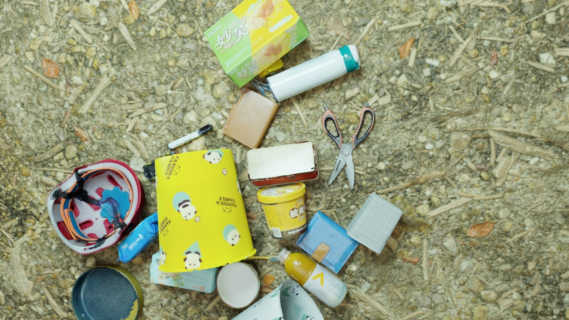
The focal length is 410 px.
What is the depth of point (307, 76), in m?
0.95
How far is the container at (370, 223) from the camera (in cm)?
97.7
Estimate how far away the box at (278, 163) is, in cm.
98.9
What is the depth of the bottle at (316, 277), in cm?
101.8
